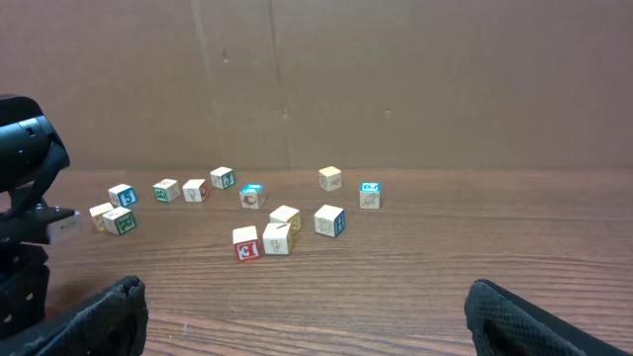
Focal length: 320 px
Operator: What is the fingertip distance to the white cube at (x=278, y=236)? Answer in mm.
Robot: I estimate 307 mm.
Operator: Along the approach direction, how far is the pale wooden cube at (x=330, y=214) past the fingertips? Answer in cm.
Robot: Approx. 30.2 cm.
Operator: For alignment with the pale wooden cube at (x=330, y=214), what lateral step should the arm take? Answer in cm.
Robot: For the pale wooden cube at (x=330, y=214): 2.1 cm to the right.
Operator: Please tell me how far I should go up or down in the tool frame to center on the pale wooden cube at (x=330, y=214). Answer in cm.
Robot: The TCP, moving up or down in the gripper's own frame to center on the pale wooden cube at (x=330, y=214), needs to go 15.4 cm down.
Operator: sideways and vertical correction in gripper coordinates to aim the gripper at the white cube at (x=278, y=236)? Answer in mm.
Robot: The sideways and vertical offset from the gripper's axis to the white cube at (x=278, y=236) is 45 mm to the left and 160 mm down.
